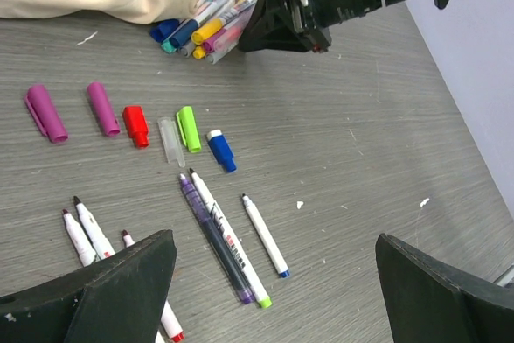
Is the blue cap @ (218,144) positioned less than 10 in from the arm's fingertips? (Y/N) Y
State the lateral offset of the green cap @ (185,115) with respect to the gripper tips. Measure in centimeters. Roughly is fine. left by 8 cm
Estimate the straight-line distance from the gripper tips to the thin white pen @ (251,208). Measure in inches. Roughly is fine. 6 in
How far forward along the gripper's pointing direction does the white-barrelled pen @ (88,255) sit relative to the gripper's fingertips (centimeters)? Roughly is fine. 3 cm
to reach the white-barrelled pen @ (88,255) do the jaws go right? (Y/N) N
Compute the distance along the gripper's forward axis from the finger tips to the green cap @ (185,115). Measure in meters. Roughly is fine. 0.17 m
